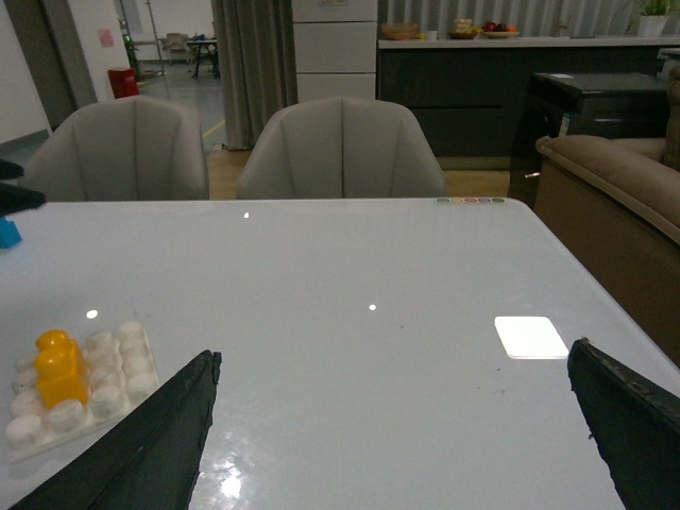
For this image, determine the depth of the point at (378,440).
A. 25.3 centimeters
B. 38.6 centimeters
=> B. 38.6 centimeters
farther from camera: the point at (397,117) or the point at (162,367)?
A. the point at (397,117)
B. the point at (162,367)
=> A. the point at (397,117)
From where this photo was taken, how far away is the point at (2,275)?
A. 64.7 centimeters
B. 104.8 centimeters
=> A. 64.7 centimeters
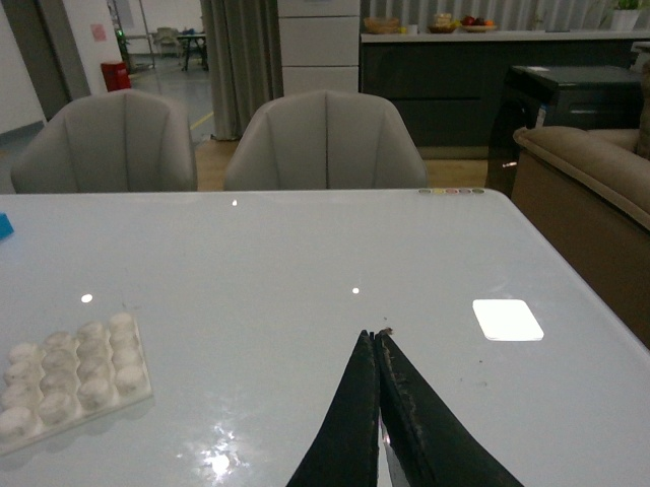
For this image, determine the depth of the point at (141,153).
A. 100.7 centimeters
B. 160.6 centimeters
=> A. 100.7 centimeters
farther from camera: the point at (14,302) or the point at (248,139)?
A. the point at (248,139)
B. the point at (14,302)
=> A. the point at (248,139)
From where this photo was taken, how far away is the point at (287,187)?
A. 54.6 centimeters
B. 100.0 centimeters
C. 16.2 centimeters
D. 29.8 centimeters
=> B. 100.0 centimeters
